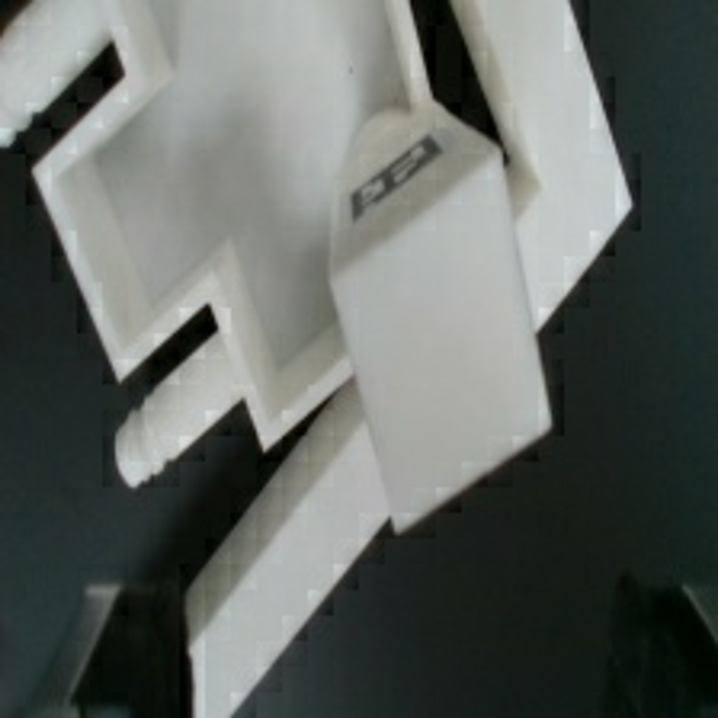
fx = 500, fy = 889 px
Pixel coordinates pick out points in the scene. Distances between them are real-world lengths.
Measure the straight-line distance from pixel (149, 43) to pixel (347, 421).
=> ~86 mm.
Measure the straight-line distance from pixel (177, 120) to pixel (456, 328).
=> ~114 mm.
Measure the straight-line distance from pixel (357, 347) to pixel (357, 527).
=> ~82 mm.
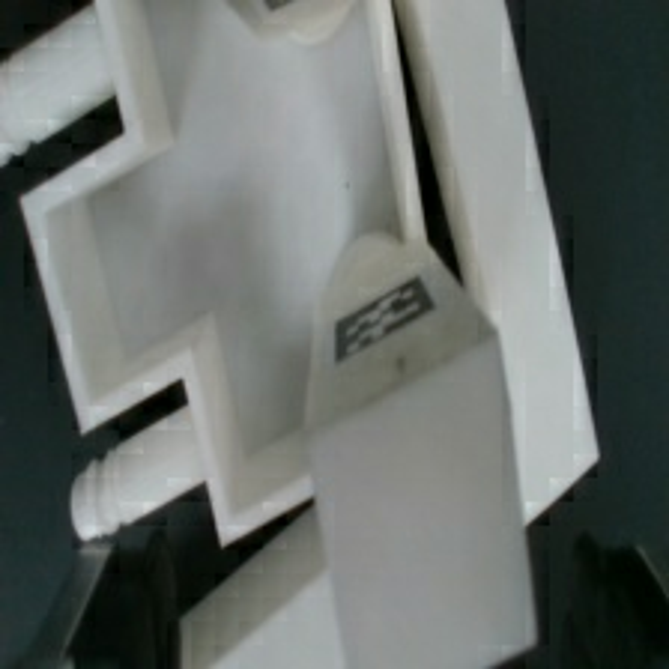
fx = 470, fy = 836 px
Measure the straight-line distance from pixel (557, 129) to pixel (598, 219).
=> ~23 mm.
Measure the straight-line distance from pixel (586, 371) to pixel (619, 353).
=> ~12 mm.
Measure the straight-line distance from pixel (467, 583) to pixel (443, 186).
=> ~81 mm.
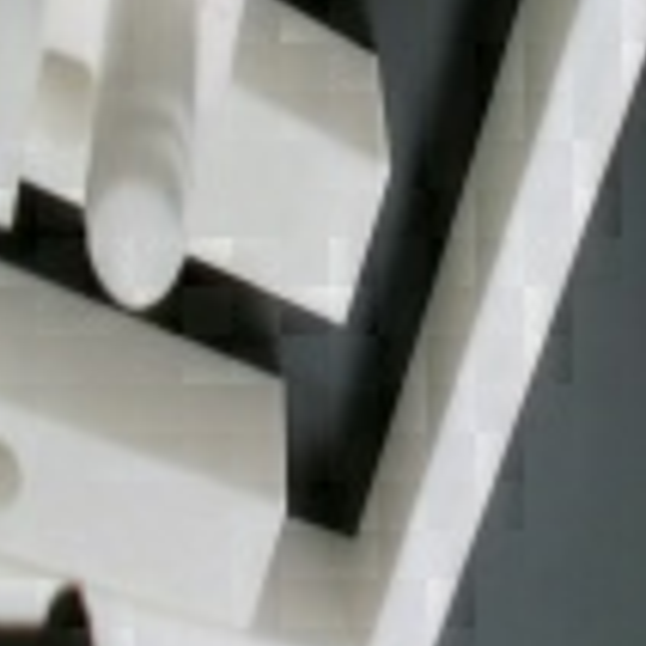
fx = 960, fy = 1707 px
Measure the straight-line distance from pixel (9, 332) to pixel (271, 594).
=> ~91 mm.
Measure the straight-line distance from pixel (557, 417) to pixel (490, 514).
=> ~32 mm.
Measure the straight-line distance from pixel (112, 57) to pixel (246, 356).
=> ~158 mm.
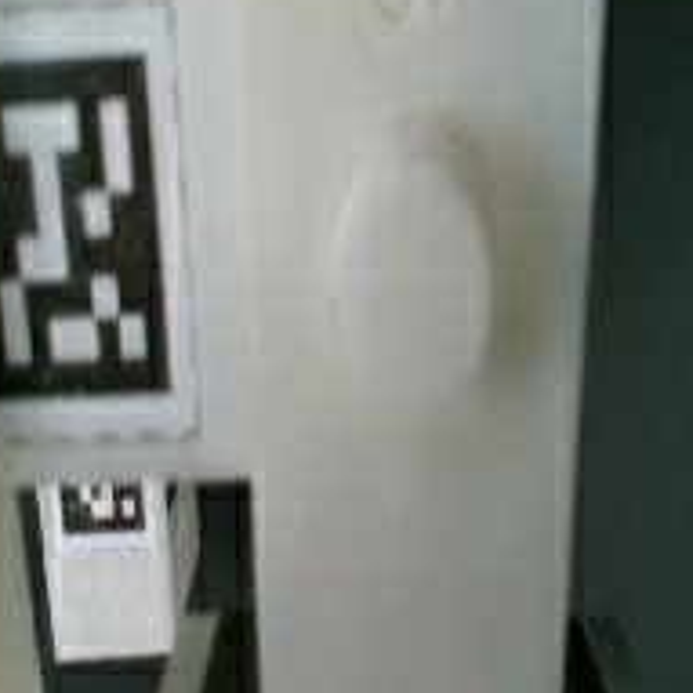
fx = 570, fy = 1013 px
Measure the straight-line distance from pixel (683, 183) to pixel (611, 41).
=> ~30 mm.
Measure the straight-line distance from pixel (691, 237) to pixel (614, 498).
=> ~47 mm.
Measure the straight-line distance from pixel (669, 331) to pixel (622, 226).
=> ~23 mm.
